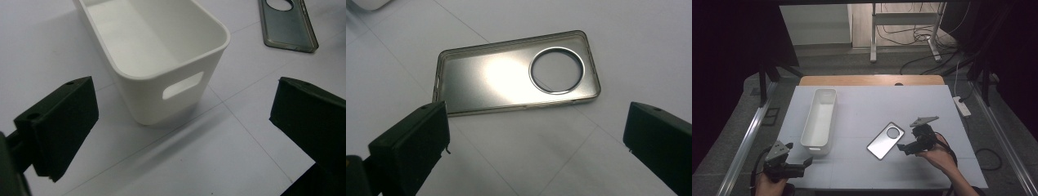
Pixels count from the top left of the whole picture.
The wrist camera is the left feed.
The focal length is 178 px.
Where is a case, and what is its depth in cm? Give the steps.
Location: (287, 24)
Endpoints: (261, 26), (312, 26)
Size in pixels = 312 − 261 = 51 px
True size ≈ 9.2 cm
Distance = focal length × true size / size in pixels = 178 × 9.2 / 51 = 32.1 cm
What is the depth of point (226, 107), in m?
0.216
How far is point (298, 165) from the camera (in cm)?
18.4
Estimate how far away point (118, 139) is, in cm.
18.8
